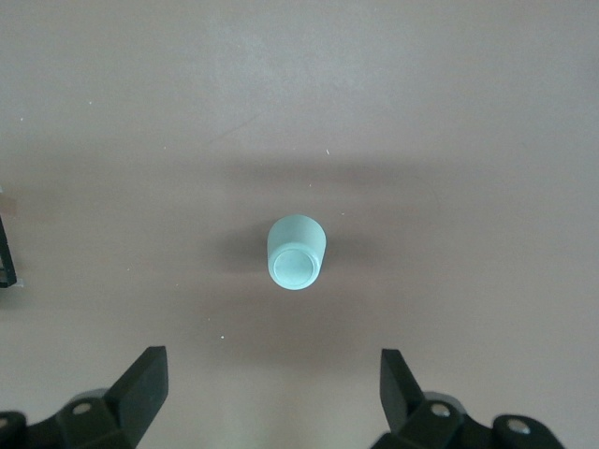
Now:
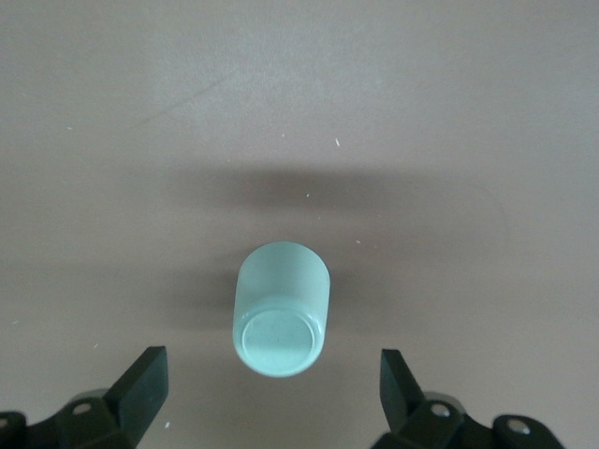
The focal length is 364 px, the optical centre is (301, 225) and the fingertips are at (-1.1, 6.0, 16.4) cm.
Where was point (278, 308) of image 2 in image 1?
[293, 249]
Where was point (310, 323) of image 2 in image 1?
[312, 257]
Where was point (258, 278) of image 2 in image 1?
[280, 234]
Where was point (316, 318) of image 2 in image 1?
[316, 255]
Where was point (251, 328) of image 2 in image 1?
[278, 261]
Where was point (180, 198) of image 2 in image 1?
[230, 188]
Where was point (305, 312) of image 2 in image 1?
[309, 252]
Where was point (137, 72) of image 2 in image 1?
[205, 114]
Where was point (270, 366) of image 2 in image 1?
[289, 282]
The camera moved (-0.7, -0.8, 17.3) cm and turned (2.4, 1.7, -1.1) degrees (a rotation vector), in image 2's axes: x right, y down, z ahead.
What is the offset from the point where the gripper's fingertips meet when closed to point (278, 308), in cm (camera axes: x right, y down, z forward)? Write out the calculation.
In image 1: (293, 249)
Lens distortion: small
Corrected for the turn = (293, 249) rotated by (-2.4, -1.7, 1.1) degrees = (282, 264)
Parallax in y = 264 - 308 = -44 px
Pixels from centre = 264 - 225 = 39 px
Depth = (focal length · move down - pixels from centre · move ahead) / parallax = (364 · (-0.8) - 39 · 17.3) / (-44) = (-291.2 - 674.7) / (-44) = -965.9 / (-44) = 22.0 cm
Right of the camera = (x - centre x) · depth / focal length = (278 - 301) · 22.0 / 364 = -1.4 cm
Down from the camera = (y - centre y) · depth / focal length = (308 - 225) · 22.0 / 364 = 5.0 cm
From the fingertips = (right, down, depth) - fingertips = (-1.4, 5.0, 22.0) - (-1.1, 6.0, 16.4) = (-0.3, -1.0, 5.6) cm
Would closing now pinch that exact spot? no
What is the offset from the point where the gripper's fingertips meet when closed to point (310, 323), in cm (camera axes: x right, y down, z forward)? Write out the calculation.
In image 1: (312, 257)
Lens distortion: small
Corrected for the turn = (312, 257) rotated by (-2.4, -1.7, 1.1) degrees = (300, 273)
Parallax in y = 273 - 323 = -50 px
Pixels from centre = 273 - 225 = 48 px
Depth = (focal length · move down - pixels from centre · move ahead) / parallax = (364 · (-0.8) - 48 · 17.3) / (-50) = (-291.2 - 830.4) / (-50) = -1121.6 / (-50) = 22.4 cm
Right of the camera = (x - centre x) · depth / focal length = (310 - 301) · 22.4 / 364 = 0.6 cm
Down from the camera = (y - centre y) · depth / focal length = (323 - 225) · 22.4 / 364 = 6.0 cm
From the fingertips = (right, down, depth) - fingertips = (0.6, 6.0, 22.4) - (-1.1, 6.0, 16.4) = (1.7, 0.0, 6.0) cm
Would closing now pinch that exact spot? no
